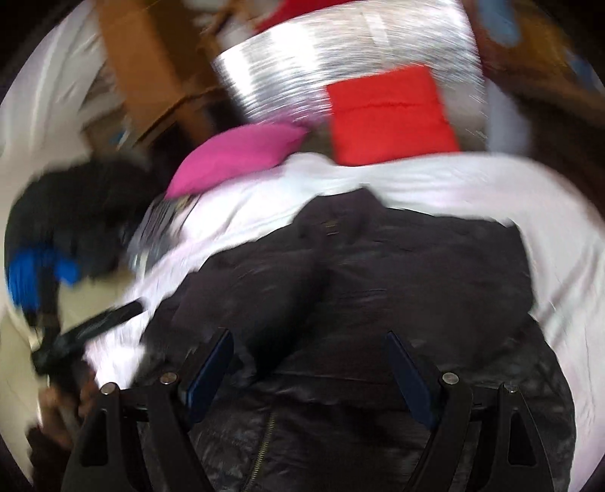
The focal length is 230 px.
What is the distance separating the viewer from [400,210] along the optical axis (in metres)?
0.330

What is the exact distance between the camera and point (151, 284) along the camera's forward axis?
0.523 meters

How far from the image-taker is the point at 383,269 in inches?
10.07

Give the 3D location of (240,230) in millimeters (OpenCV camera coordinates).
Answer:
(-160, -84, 542)

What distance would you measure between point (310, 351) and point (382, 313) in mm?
79

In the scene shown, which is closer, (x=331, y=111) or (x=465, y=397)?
(x=465, y=397)

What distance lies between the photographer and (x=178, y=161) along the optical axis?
782mm

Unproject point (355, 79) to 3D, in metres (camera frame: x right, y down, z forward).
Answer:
(0.176, -0.668, 0.623)

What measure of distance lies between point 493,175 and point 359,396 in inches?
19.99

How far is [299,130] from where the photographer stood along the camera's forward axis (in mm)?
707

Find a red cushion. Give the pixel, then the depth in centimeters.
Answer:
(390,117), 58.3 centimeters

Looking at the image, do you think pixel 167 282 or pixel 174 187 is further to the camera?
pixel 174 187

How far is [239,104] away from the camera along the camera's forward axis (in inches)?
31.85

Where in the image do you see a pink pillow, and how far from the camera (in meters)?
[238,155], 0.515 meters

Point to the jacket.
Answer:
(378, 265)

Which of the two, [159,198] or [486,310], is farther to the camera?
[159,198]

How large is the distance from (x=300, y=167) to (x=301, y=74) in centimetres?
49.7

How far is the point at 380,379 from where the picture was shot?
0.553 feet

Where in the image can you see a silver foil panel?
(321,64)

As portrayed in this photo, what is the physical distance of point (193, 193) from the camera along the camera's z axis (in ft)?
2.055

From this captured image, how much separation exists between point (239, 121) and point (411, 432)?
1136 millimetres
